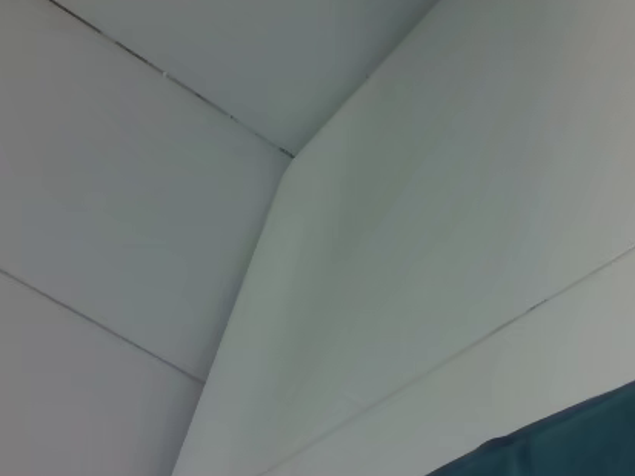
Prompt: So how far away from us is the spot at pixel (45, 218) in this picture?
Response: 114.4 centimetres.

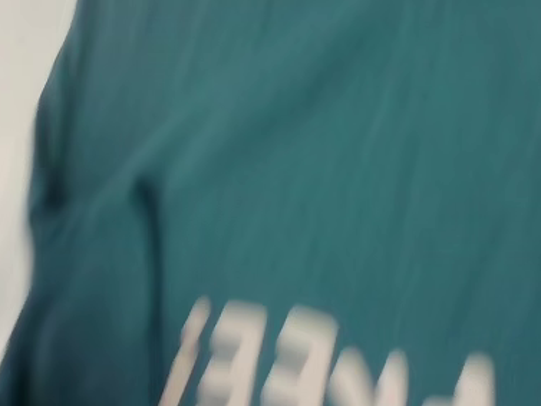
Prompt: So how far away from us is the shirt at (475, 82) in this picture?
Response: 32.7 centimetres.

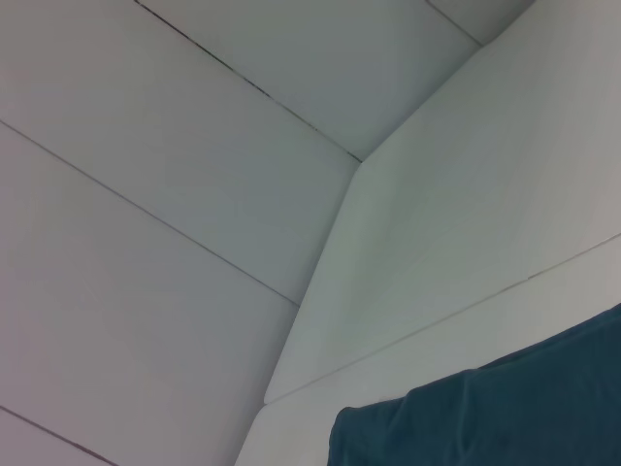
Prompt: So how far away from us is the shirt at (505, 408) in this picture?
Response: 44.9 centimetres.

